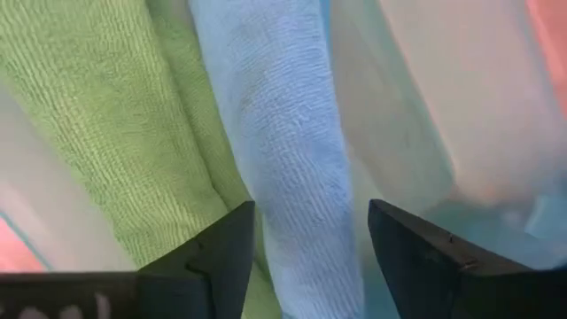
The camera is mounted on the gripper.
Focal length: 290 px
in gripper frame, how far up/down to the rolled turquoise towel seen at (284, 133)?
For the arm to point straight at the rolled turquoise towel seen at (284, 133), its up/down shift in the end effector's frame is 2.6 cm up.
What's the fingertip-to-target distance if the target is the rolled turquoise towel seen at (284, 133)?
Measured at the fingertips, my distance to the rolled turquoise towel seen at (284, 133) is 3.1 cm.
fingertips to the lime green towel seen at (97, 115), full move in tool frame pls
The TCP reaches the lime green towel seen at (97, 115) after a tool-frame translation of 8.7 cm left, 3.2 cm up and 2.1 cm forward.
